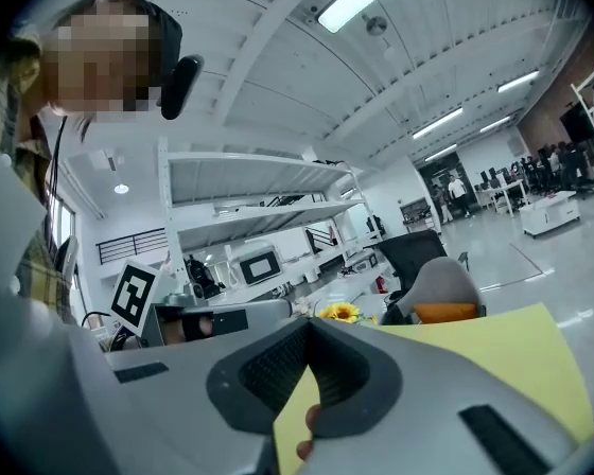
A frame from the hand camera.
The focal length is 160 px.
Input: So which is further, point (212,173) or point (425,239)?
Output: point (212,173)
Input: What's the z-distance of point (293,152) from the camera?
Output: 2434 millimeters
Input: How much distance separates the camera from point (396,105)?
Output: 2072 millimeters
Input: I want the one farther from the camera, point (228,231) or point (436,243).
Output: point (228,231)
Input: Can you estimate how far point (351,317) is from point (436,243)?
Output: 810 millimeters
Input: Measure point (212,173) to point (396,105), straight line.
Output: 3190 millimeters
